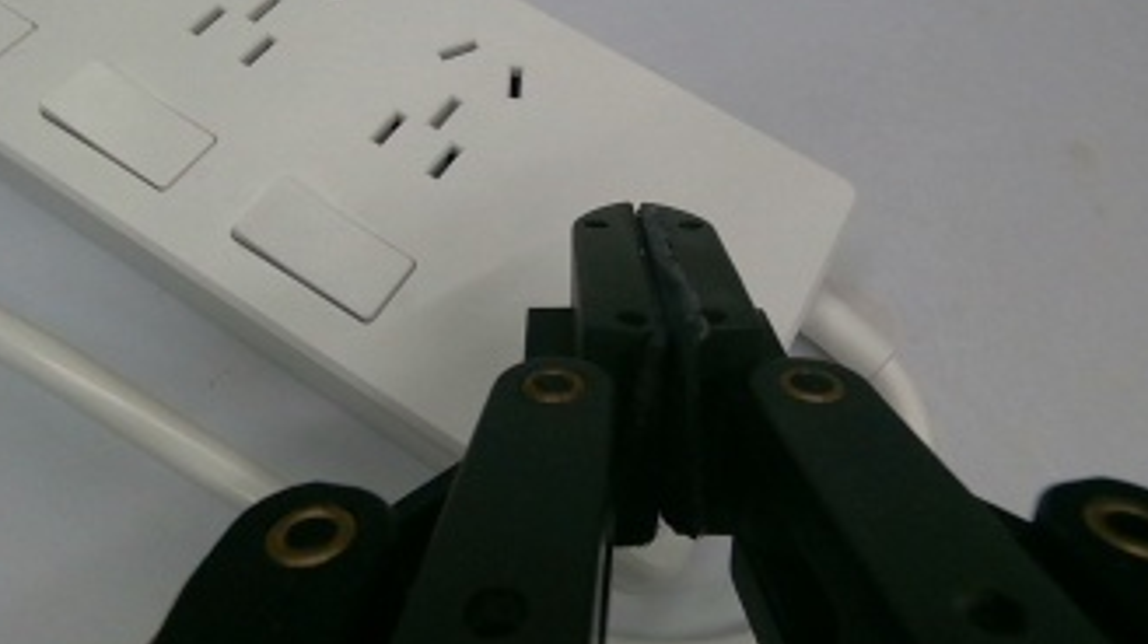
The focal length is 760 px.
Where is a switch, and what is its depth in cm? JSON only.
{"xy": [292, 229], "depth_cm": 13.0}
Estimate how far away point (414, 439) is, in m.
0.127
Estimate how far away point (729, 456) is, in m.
0.081
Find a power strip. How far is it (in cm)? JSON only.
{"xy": [302, 113], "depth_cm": 14.2}
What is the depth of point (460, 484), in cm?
6.1
